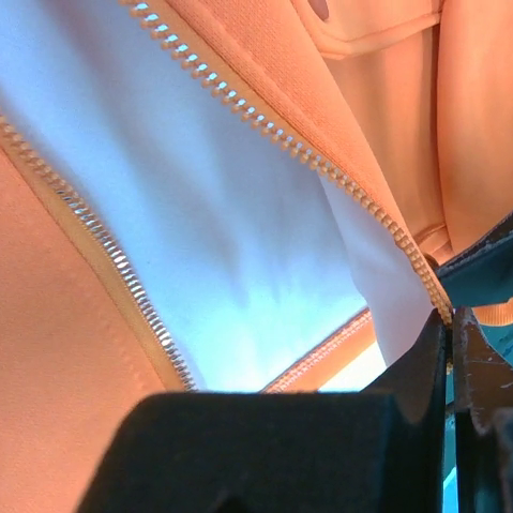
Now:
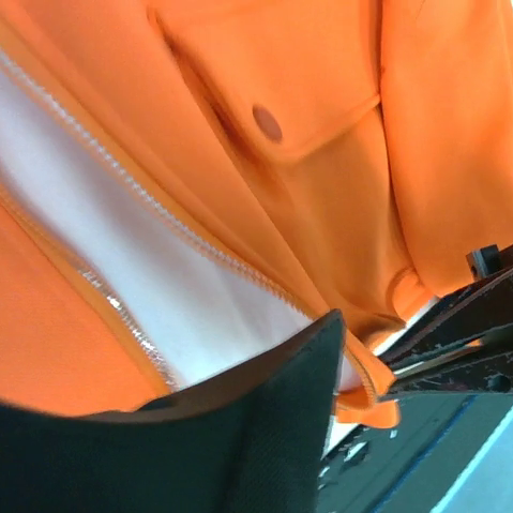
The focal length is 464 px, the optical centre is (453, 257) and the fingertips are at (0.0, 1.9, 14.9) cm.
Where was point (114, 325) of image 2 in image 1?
[112, 286]
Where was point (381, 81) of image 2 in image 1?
[444, 4]
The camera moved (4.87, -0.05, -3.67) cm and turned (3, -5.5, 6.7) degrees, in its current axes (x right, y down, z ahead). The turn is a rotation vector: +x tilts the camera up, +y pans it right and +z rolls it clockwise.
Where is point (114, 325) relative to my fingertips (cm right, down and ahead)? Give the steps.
Match in image 1: (112, 286)
Lens distortion: small
Without the rotation = (112, 286) rotated by (-3, 5.5, -6.7) degrees = (181, 343)
Parallax in x = 181 - 114 = 67 px
Pixels from centre = 181 - 453 = -272 px
Depth = (focal length × move right - pixels from centre × move ahead) / parallax = (464 × 4.87 - (-272) × (-3.67)) / 67 = (2259.68 - 998.24) / 67 = 1261.44 / 67 = 18.8 cm
Right of the camera ≈ -13.9 cm
Down from the camera ≈ 2.8 cm
Offset = (right, down, depth) - fingertips = (-13.9, 2.8, 18.8) - (0.0, 1.9, 14.9) = (-13.9, 0.9, 3.9) cm
Between the fingers? no
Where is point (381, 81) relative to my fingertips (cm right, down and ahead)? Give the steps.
Match in image 1: (444, 4)
Lens distortion: small
Without the rotation = (444, 4) rotated by (-3, 5.5, -6.7) degrees = (461, 35)
Parallax in x = 461 - 381 = 80 px
Pixels from centre = 461 - 453 = 8 px
Depth = (focal length × move right - pixels from centre × move ahead) / parallax = (464 × 4.87 - 8 × (-3.67)) / 80 = (2259.68 - (-29.36)) / 80 = 2289.04 / 80 = 28.6 cm
Right of the camera = (x - centre x) × depth / focal length = (381 - 453) × 28.6 / 464 = -4.4 cm
Down from the camera = (y - centre y) × depth / focal length = (81 - 257) × 28.6 / 464 = -10.8 cm
Offset = (right, down, depth) - fingertips = (-4.4, -10.8, 28.6) - (0.0, 1.9, 14.9) = (-4.4, -12.7, 13.7) cm
Between the fingers? no
